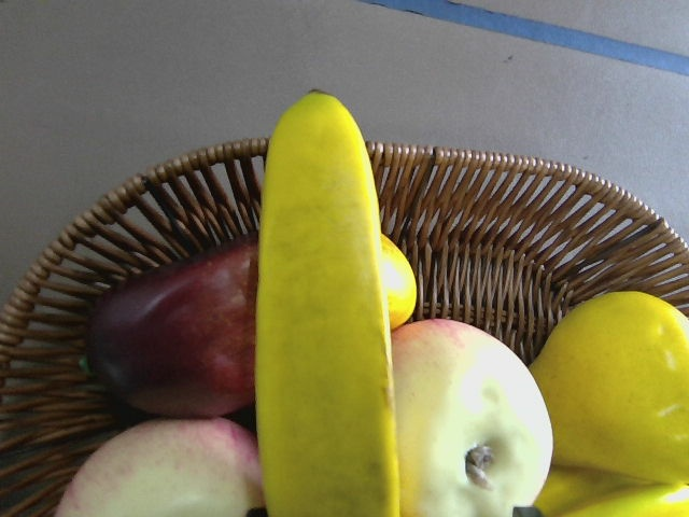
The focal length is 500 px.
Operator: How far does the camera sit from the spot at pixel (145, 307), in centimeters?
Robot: Around 16.1 centimeters.
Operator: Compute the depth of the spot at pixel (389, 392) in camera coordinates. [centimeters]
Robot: The spot at pixel (389, 392) sits about 13.1 centimeters away.
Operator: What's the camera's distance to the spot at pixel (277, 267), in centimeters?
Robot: Looks like 13.9 centimeters.
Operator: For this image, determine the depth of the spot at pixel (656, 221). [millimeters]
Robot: Maybe 214 millimeters.
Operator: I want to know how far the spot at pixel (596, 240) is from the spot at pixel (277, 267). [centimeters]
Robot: I'd say 16.1 centimeters.
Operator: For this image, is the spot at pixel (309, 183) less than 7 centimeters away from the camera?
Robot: Nope
